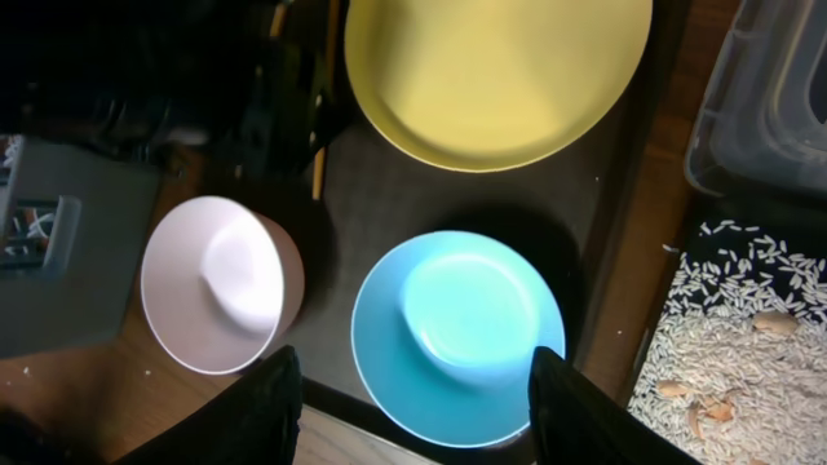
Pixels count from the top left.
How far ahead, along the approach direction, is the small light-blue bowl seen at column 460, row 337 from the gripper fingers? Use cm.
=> 14.5
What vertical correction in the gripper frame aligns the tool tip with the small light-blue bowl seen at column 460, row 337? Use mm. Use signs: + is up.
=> -104
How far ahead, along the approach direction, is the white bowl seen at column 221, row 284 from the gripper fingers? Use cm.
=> 21.0
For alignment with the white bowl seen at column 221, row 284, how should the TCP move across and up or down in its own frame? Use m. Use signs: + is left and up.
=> [+0.150, -0.105]
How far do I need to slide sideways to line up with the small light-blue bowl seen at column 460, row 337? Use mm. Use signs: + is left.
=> -32
